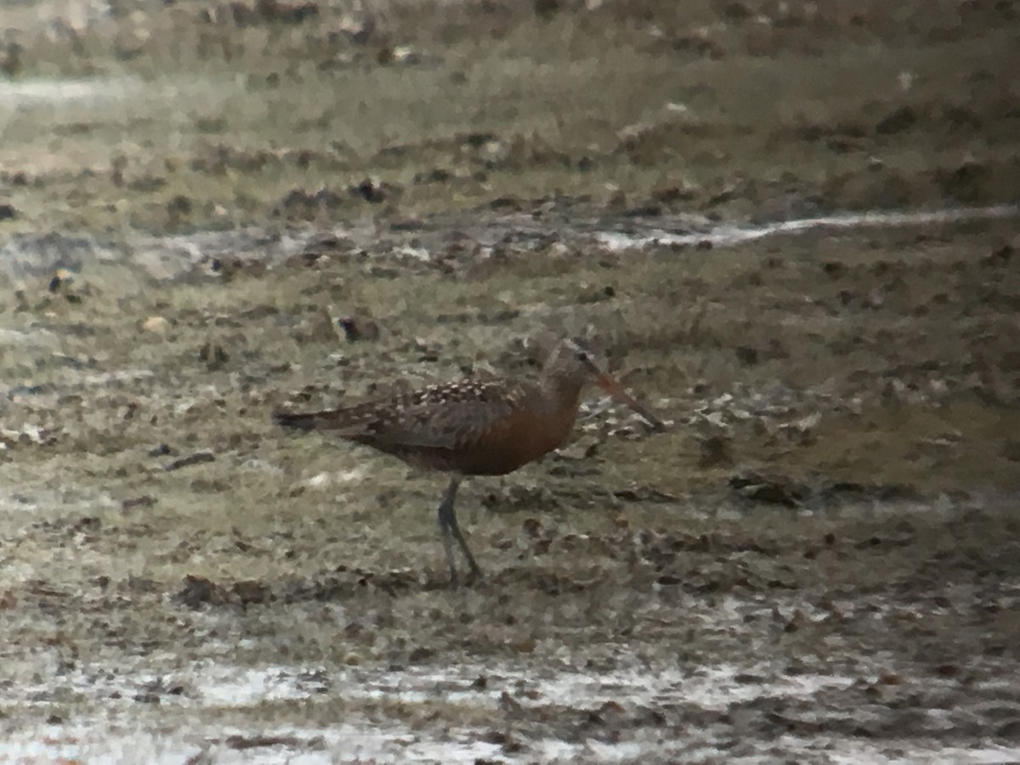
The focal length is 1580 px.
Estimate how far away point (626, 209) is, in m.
1.426
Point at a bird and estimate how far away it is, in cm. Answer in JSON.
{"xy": [471, 427], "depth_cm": 140.1}
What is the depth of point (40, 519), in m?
1.446
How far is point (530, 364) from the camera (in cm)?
142.6
